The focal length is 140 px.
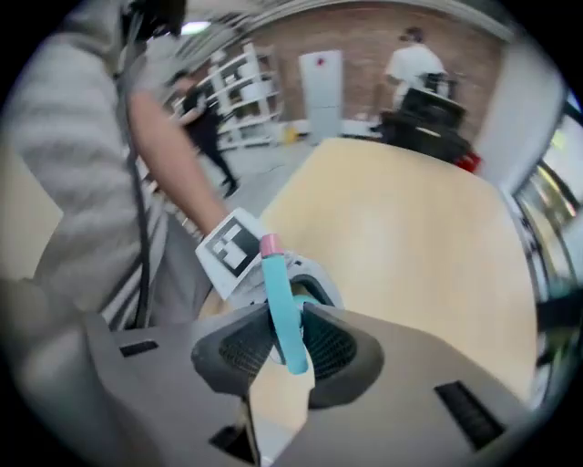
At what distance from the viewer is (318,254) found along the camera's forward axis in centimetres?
31.3

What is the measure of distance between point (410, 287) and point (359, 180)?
0.35 metres

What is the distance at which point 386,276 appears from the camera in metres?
0.25

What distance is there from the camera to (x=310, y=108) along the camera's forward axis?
5.816ft

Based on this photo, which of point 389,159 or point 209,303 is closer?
point 209,303

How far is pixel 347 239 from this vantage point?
1.041ft

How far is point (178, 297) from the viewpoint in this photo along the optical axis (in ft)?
0.80

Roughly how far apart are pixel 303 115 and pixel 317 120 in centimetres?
78.5

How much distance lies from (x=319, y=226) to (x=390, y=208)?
0.700ft

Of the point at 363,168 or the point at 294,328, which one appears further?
the point at 363,168

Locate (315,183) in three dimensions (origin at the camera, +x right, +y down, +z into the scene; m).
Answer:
(0.086, -0.177, 0.445)

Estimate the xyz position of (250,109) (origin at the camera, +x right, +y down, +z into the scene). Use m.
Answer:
(-0.911, -2.884, 2.434)

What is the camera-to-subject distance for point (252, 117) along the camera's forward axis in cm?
250.2

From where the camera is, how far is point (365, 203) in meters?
0.36

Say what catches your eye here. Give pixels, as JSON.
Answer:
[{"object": "teal pink-tipped lever", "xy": [278, 292]}]

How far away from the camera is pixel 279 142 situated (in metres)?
2.57

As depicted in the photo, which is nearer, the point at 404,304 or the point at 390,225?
the point at 404,304

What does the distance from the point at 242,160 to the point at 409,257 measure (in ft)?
9.75
